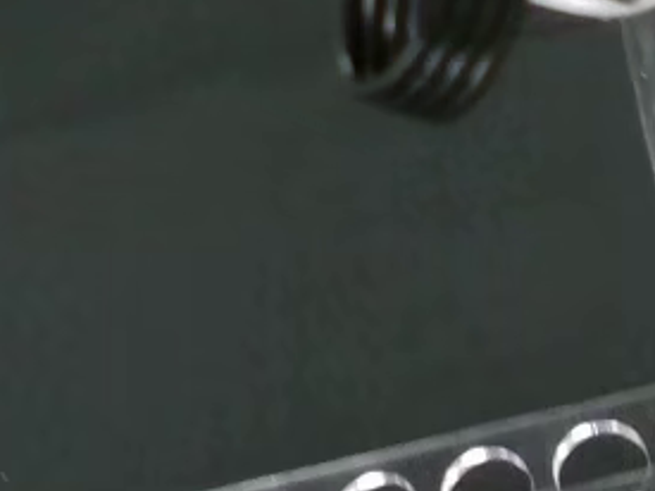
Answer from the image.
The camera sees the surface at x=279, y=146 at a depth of 18 inches.
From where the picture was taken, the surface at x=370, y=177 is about 17 inches away.
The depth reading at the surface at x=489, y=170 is 17 inches.
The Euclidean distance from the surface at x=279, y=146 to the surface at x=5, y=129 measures 4 inches.
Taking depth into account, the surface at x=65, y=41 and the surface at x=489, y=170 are 7 inches apart.
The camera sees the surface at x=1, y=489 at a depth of 17 inches.
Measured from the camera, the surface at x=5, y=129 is 20 inches away.
